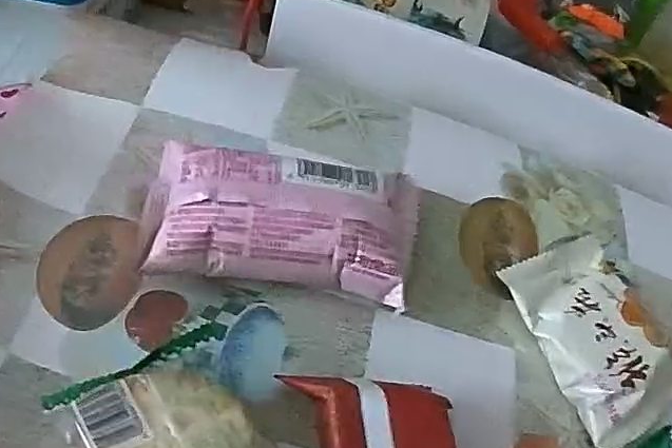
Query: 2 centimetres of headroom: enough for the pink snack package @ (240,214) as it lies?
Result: no
